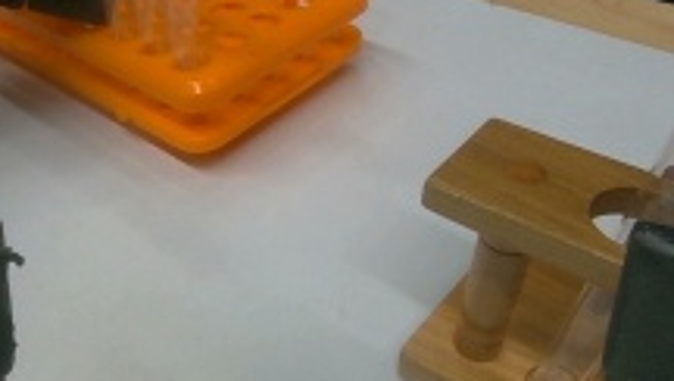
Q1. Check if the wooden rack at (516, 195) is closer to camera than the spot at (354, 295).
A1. Yes

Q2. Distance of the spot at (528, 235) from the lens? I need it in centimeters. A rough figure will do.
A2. Close to 16 centimeters.

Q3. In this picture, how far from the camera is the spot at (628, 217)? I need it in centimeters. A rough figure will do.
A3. The spot at (628, 217) sits about 17 centimeters away.

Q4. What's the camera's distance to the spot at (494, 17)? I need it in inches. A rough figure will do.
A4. It's about 16 inches away.

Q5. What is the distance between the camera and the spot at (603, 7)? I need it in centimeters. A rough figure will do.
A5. Close to 46 centimeters.

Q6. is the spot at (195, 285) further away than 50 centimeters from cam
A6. No

